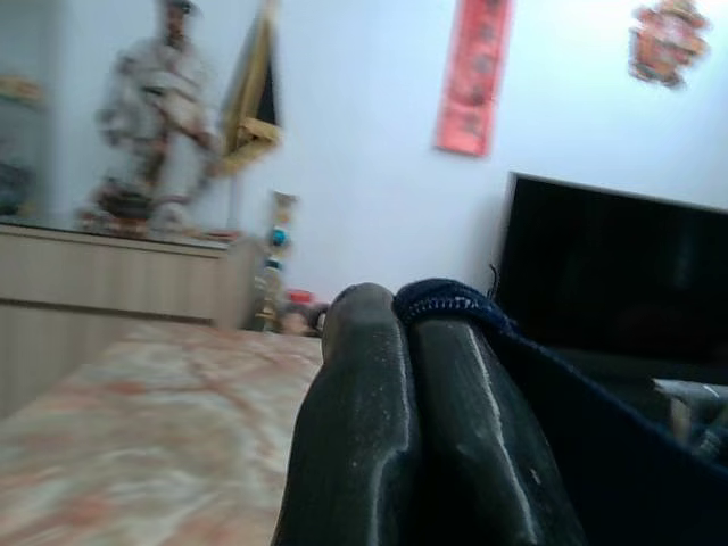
Give me the difference in range between the surface at (201, 408) and the surface at (141, 479), the first being farther. Give it in centimetres. Answer in JSON. Answer: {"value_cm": 18.3}
The surface at (209, 353) is how far from the camera? Give it in centimetres. Answer in JSON. Answer: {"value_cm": 89.3}
the depth at the surface at (387, 342)? Give it in centimetres. Answer in JSON. Answer: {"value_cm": 7.0}
If you stretched a string from the surface at (163, 482) straight to the surface at (387, 342), how long would it be? Give it in centimetres. Answer in JSON. Answer: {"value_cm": 49.4}
Estimate the camera's range to the surface at (155, 524). Give it in centimetres. Answer in JSON. Answer: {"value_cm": 40.5}
camera to the surface at (163, 482) distance pls
Give it in centimetres. Answer in JSON. Answer: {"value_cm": 46.6}
Tell me the distance between the camera and the surface at (42, 521). Give it in centimetres. Answer in JSON. Answer: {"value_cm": 39.7}
